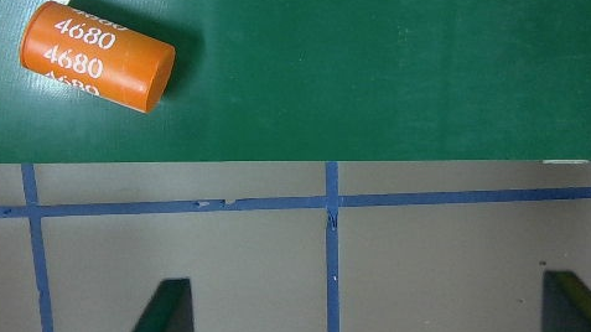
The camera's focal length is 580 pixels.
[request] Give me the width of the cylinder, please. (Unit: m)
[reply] 0.047 metres.
